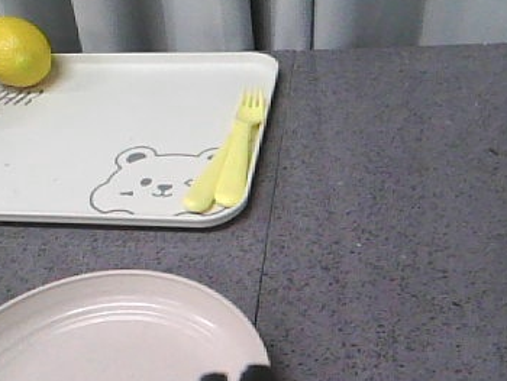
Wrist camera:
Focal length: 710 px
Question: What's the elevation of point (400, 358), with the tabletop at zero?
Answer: About 0.0 cm.

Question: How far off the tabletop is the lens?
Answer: About 32.7 cm.

